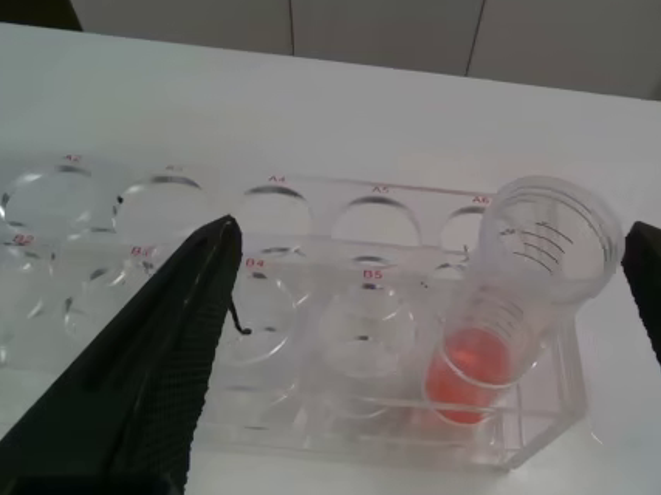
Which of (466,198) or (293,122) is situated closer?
(466,198)

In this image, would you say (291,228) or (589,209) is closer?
(589,209)

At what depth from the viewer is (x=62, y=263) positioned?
162 mm

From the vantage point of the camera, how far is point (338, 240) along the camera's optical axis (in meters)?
0.169

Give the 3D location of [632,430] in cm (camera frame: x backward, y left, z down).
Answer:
(-19.0, -12.3, 7.5)

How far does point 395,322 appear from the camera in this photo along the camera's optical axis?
6.03 inches

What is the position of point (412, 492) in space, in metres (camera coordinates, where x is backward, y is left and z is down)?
(-0.179, -0.030, 0.090)

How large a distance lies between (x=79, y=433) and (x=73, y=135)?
262 mm

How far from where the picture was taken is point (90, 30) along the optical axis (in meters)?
1.011

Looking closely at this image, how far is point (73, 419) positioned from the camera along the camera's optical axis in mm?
71

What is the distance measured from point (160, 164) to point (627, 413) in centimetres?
25.6

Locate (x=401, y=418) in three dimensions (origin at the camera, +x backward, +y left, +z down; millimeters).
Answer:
(-194, -28, 67)

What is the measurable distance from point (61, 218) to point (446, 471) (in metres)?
0.161

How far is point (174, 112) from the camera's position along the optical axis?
11.91 inches

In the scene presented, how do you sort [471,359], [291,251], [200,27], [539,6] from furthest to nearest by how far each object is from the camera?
1. [200,27]
2. [539,6]
3. [291,251]
4. [471,359]

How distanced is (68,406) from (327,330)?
0.086 m

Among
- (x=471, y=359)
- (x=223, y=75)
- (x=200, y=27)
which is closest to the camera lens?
(x=471, y=359)

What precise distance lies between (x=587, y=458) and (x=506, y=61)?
0.891 m

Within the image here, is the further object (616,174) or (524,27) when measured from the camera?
(524,27)

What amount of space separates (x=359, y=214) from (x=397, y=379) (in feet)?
0.188

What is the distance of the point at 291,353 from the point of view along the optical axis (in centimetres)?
15.0

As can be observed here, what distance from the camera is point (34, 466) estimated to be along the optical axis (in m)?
0.066

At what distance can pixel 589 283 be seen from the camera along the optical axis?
0.331 feet
